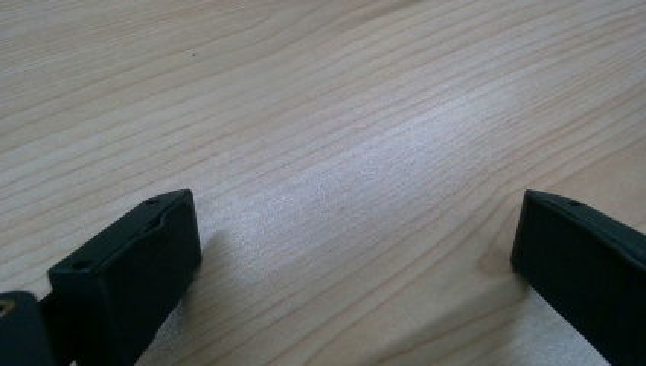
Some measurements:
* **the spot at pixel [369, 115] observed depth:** 12.3 cm
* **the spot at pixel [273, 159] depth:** 11.5 cm
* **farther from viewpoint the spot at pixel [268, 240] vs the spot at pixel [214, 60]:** The spot at pixel [214, 60]
